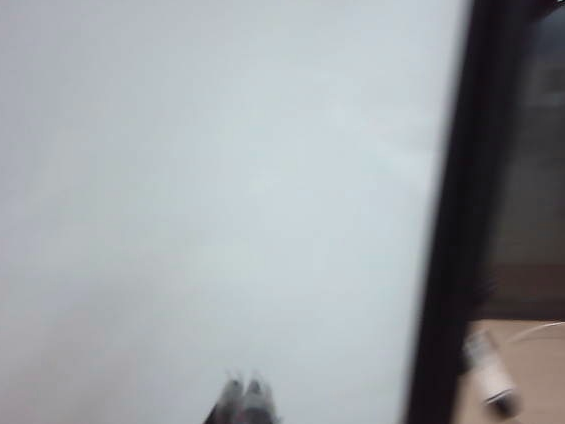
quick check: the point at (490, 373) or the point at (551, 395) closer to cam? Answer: the point at (490, 373)
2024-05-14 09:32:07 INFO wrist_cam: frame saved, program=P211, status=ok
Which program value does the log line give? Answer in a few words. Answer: Program P211
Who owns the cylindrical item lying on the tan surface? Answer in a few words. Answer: Can't tell from the photo.
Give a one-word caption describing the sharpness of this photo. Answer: Blurry
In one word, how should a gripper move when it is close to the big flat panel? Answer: Slowly
